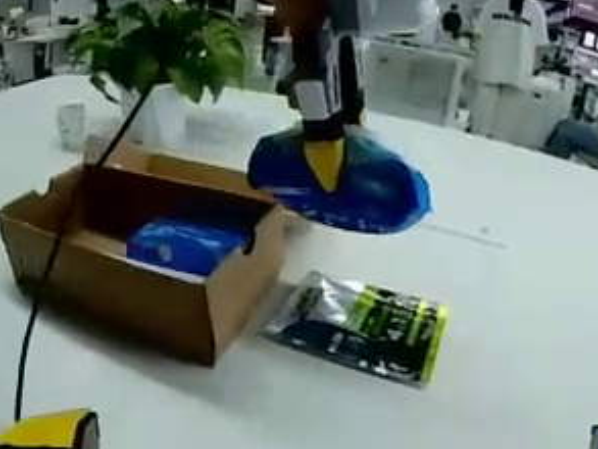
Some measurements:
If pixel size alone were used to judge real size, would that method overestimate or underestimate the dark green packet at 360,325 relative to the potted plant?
Overestimate.
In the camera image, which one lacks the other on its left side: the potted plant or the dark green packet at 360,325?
The potted plant.
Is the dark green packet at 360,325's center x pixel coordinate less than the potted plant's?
No.
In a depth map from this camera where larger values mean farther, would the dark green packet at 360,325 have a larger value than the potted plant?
No.
